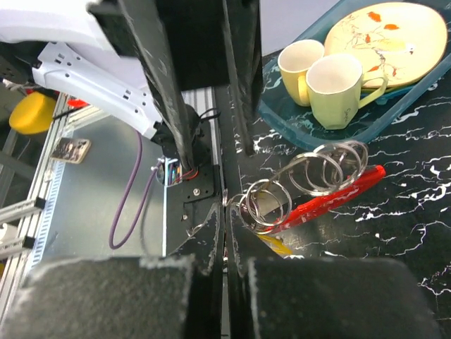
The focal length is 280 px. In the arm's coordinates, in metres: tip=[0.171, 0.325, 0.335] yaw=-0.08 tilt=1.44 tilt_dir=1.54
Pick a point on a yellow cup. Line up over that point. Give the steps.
Yellow cup: pixel (298, 56)
Going straight down, the gripper lands at: (305, 292)
Error right in the image ≈ 0.061 m, after correcting for the viewing angle (in raw pixels, the point is left of the landing spot)
Error up in the image ≈ 0.371 m
Image right, in the arm's axes = (cos(yaw), sin(yaw)) = (cos(-0.08), sin(-0.08)) = (0.997, -0.080)
Image up, in the arm's axes = (-sin(yaw), cos(yaw)) = (0.080, 0.997)
Move = error right × image right + error up × image up = 0.061 × (0.997, -0.080) + 0.371 × (0.080, 0.997) = (0.090, 0.365) m
Goal = tip + move = (0.171, 0.325) + (0.090, 0.365) = (0.261, 0.690) m
Distance to move = √(0.090² + 0.365²) = 0.376 m
Lined up before the move (within 0.02 m)? 0.376 ≥ 0.02, so no
